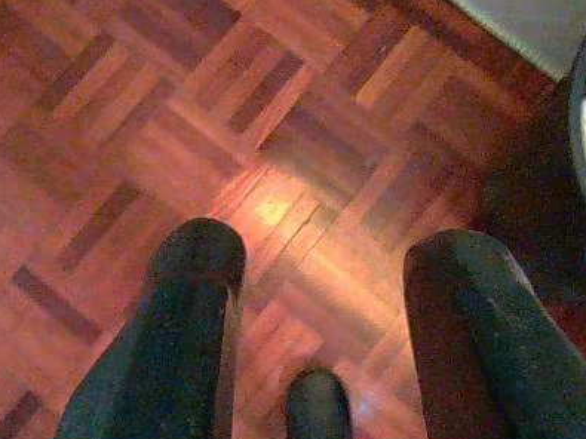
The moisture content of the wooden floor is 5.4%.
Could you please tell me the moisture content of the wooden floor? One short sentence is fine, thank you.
The moisture content of the wooden floor is 5.4%.
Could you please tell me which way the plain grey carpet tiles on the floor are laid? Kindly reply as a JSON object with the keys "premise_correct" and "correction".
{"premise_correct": false, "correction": "The floor is not grey carpet tile; it is reddish-brown wood parquet."}
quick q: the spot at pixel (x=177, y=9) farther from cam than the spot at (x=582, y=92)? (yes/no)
Yes
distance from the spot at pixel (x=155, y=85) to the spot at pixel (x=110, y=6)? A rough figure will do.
Straight-line distance, the spot at pixel (x=155, y=85) to the spot at pixel (x=110, y=6): 0.12 m.
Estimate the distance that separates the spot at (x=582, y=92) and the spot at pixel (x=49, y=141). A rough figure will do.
The straight-line distance between the spot at (x=582, y=92) and the spot at pixel (x=49, y=141) is 0.56 m.
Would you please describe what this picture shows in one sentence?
Dark gripper fingers reach over a reddish-brown parquet floor with a bright patch of light on it, and part of a dark object with a pale rim is at the right edge.
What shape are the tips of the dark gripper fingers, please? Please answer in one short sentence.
The tips of the dark fingers are rounded.
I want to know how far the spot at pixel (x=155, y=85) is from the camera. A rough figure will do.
The distance between the lens and the spot at pixel (x=155, y=85) is 0.73 m.
